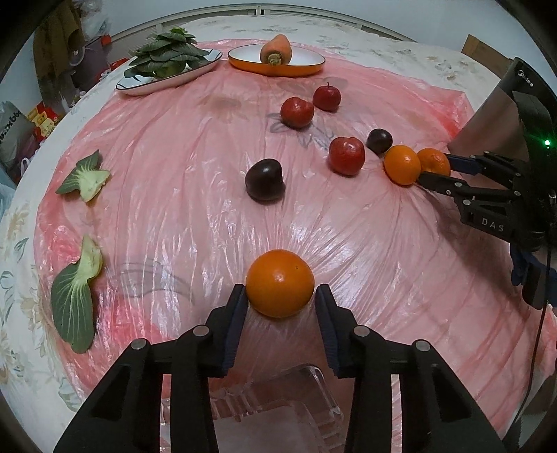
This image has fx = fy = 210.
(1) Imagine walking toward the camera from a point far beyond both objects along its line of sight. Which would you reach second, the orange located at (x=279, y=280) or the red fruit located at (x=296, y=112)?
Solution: The orange
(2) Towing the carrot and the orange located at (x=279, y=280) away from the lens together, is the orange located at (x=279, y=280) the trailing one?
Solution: Yes
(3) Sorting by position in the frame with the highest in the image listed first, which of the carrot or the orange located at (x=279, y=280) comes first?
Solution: The carrot
